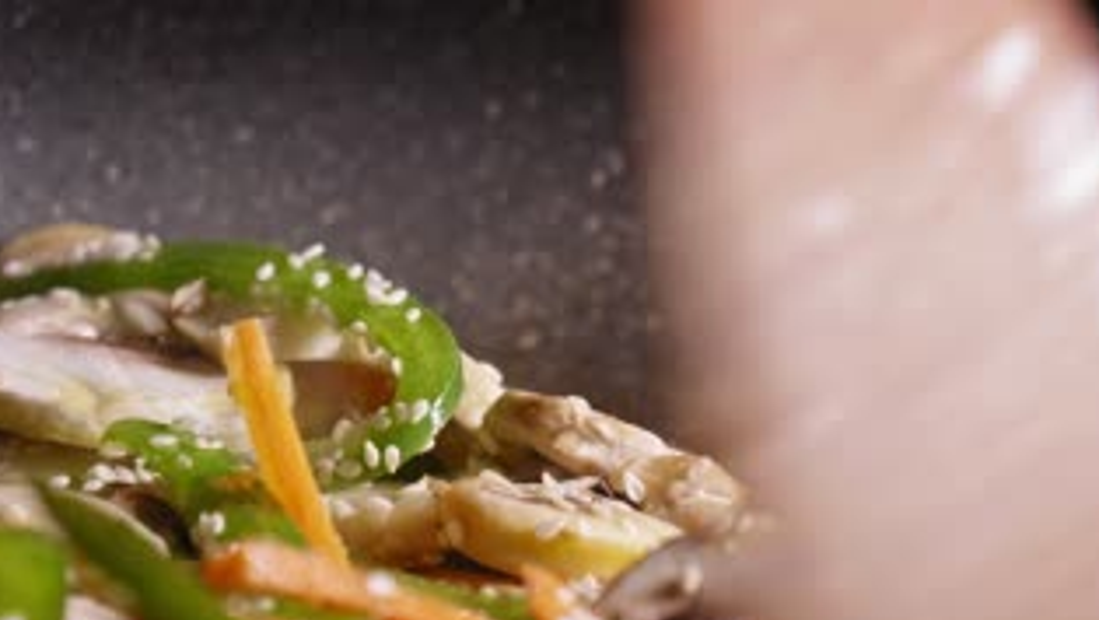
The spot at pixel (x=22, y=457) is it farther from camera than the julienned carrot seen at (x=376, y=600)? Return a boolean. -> true
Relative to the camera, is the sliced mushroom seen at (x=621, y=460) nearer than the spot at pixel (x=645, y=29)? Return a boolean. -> true
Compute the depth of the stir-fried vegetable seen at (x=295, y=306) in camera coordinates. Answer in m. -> 0.453m
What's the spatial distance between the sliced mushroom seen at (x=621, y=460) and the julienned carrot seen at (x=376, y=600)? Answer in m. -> 0.070m
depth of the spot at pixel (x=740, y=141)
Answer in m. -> 0.453m
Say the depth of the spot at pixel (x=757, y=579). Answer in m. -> 0.374m
